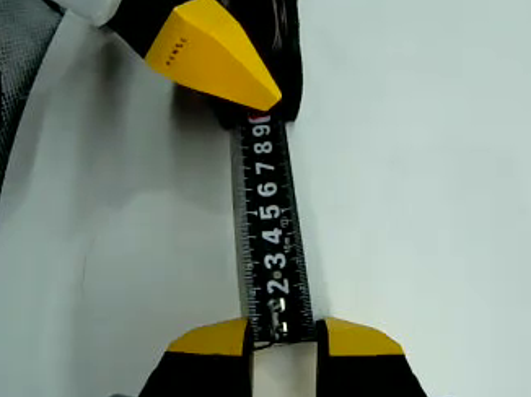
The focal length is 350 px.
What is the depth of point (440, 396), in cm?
10.6
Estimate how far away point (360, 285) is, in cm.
13.3
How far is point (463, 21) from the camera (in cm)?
20.5
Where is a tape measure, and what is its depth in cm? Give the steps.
Position in the image: (272, 270)
Edges: (237, 235), (298, 226)
Span in the image = sqrt((298 - 237)^2 + (235 - 226)^2) = 62 px
Real span: about 2.2 cm
Distance = focal length * real span / span in the image = 350 * 2.2 / 62 = 12.4 cm
